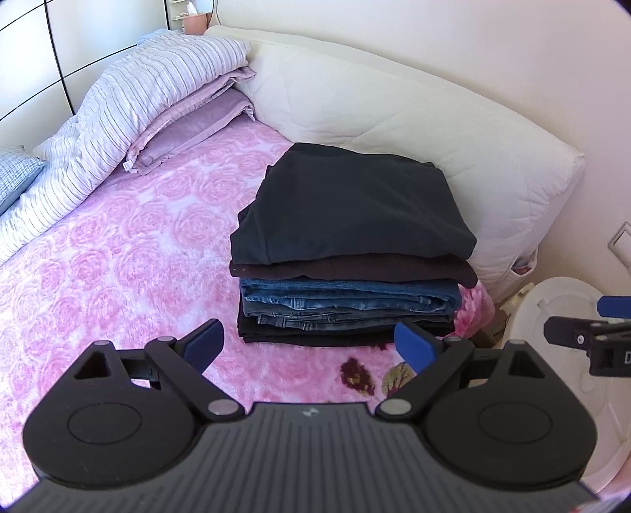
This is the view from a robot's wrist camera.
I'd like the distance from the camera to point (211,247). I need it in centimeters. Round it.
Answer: roughly 59 cm
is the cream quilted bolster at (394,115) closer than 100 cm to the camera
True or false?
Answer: true
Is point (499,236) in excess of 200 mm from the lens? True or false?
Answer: true
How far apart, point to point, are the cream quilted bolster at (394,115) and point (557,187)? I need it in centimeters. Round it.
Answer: roughly 36 cm
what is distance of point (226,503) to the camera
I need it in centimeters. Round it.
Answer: roughly 3 cm
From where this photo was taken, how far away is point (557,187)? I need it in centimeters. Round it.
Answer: roughly 39 cm
